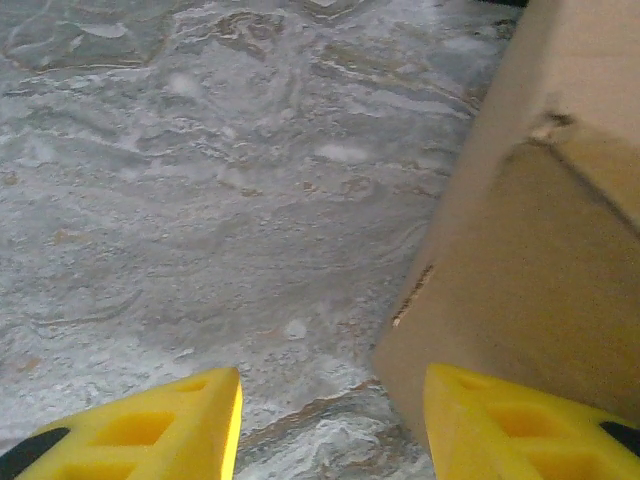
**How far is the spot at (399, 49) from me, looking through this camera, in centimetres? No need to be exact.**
It's 30 centimetres away.

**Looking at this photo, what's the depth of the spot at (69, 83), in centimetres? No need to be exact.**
That's 24 centimetres.

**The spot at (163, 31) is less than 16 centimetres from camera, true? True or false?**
false

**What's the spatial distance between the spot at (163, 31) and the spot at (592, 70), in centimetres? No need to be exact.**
~28 centimetres

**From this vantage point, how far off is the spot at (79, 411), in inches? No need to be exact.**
I'd estimate 7 inches.

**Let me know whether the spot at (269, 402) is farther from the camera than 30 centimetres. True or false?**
false

